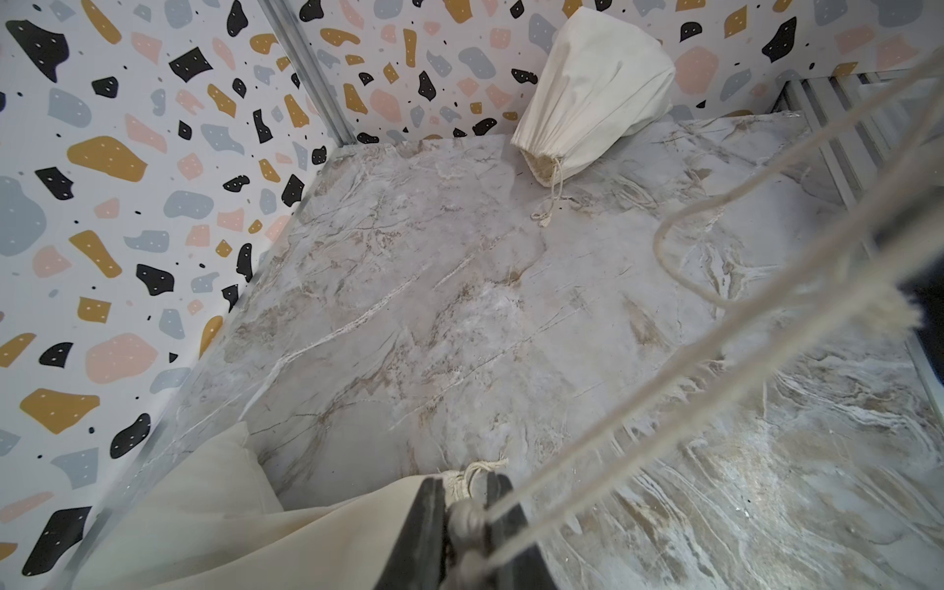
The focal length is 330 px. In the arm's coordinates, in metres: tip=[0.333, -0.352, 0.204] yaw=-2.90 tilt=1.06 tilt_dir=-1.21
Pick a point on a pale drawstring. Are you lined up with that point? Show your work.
Pale drawstring: pixel (542, 218)
Spot straight below the gripper: (519, 522)
Error right in the image ≈ 0.055 m
Error up in the image ≈ 0.298 m
Image right, in the arm's axes = (cos(yaw), sin(yaw)) = (cos(-2.90), sin(-2.90)) = (-0.971, -0.239)
Image up, in the arm's axes = (-sin(yaw), cos(yaw)) = (0.239, -0.971)
Move = error right × image right + error up × image up = 0.055 × (-0.971, -0.239) + 0.298 × (0.239, -0.971) = (0.018, -0.303) m
New position = tip + move = (0.333, -0.352) + (0.018, -0.303) = (0.351, -0.655) m
Length of the move = √(0.018² + (-0.303)²) = 0.304 m
Lined up (within 0.02 m)? 0.304 ≥ 0.02, so no
